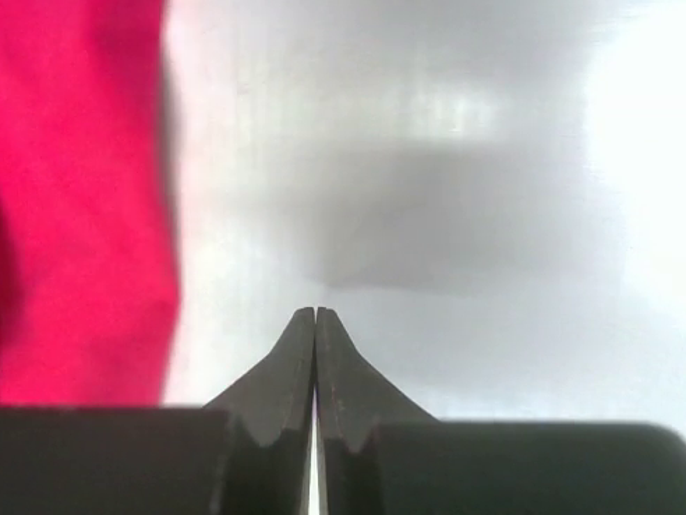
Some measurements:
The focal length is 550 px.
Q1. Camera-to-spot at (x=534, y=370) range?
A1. About 6.0 in from the camera.

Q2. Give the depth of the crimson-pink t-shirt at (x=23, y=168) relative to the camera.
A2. The camera is 6.7 in from the crimson-pink t-shirt at (x=23, y=168).

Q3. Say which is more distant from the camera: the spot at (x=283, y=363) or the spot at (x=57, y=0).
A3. The spot at (x=57, y=0) sits farther back.

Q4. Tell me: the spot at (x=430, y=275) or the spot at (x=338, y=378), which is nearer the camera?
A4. The spot at (x=338, y=378) is nearer.

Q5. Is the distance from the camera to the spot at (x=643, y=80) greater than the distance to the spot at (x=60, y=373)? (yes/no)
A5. No

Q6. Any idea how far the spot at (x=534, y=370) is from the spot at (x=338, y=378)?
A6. Looks like 3.1 in.

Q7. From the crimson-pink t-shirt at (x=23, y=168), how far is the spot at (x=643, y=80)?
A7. The distance is about 7.0 in.

